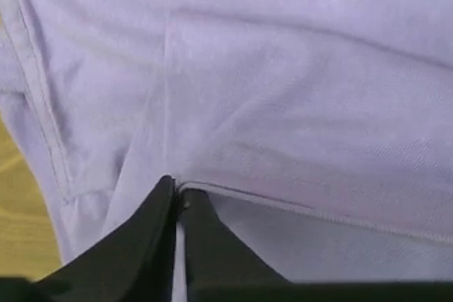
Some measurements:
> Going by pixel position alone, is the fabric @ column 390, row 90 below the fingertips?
no
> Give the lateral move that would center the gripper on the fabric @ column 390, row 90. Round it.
2 inches to the right
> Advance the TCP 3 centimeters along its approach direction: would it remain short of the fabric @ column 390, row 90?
no
